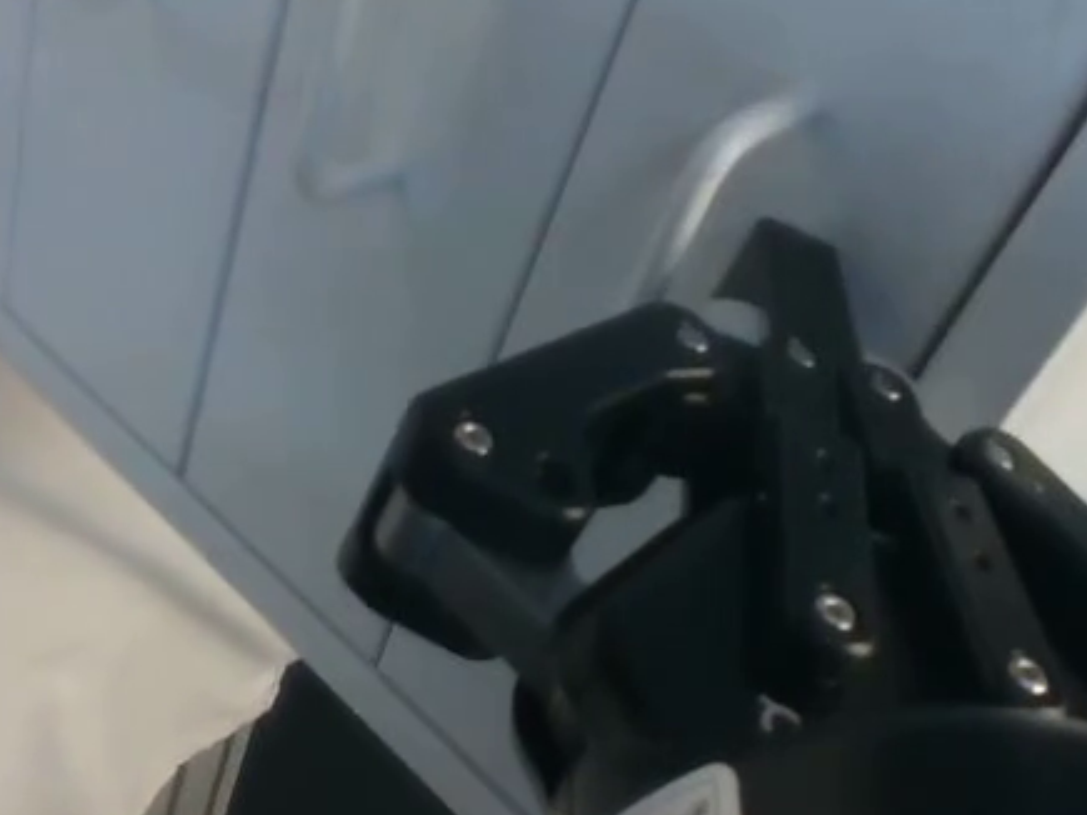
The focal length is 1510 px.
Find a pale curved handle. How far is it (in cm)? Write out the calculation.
Location: (770, 118)
Endpoints: (647, 258), (789, 93)
Apparent size = sqrt((789 - 647)^2 + (258 - 93)^2) = 218 px
Real size ≈ 3.4 cm
Distance = focal length * real size / apparent size = 1510 * 3.4 / 218 = 23.6 cm
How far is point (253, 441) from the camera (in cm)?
38.3
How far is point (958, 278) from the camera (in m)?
0.234
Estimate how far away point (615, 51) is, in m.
0.260
